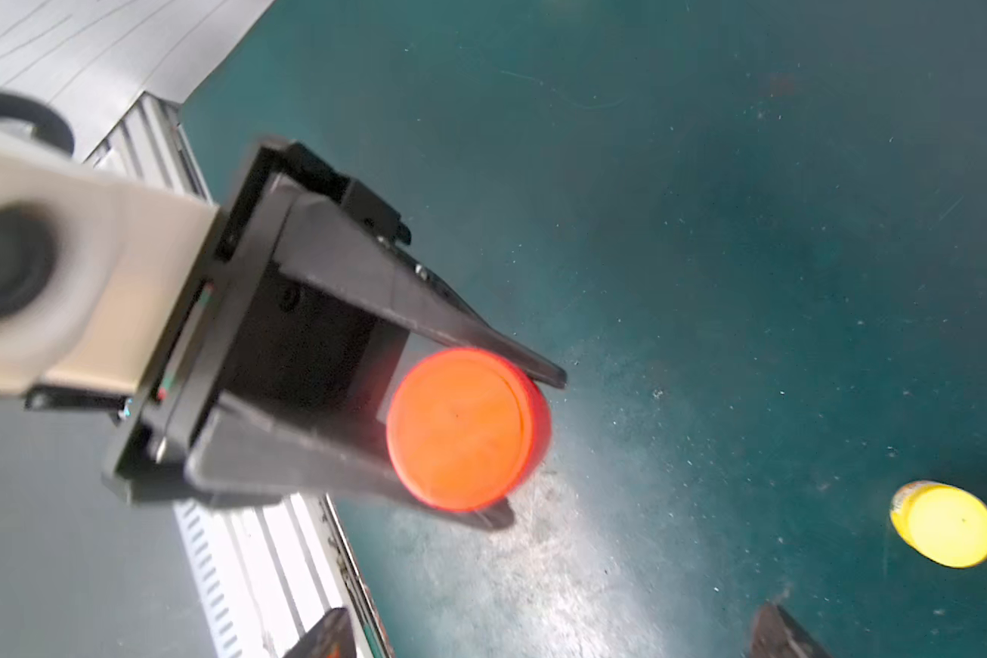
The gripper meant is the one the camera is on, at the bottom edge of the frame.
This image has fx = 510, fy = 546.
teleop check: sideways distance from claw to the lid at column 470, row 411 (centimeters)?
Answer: Left 1.6 cm.
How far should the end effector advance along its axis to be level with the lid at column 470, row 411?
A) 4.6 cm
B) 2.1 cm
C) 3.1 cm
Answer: C
